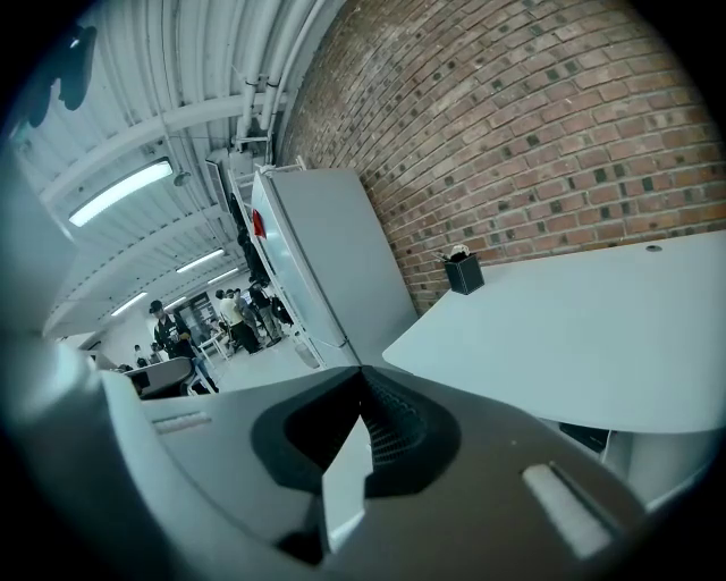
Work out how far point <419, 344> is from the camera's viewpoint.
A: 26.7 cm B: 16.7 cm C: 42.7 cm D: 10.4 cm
C
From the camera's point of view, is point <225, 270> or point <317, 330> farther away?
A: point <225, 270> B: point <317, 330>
A
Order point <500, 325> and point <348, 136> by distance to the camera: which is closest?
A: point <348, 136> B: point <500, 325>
B
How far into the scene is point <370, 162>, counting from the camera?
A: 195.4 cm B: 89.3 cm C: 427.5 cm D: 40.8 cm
B
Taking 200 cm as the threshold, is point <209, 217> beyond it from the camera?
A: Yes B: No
A
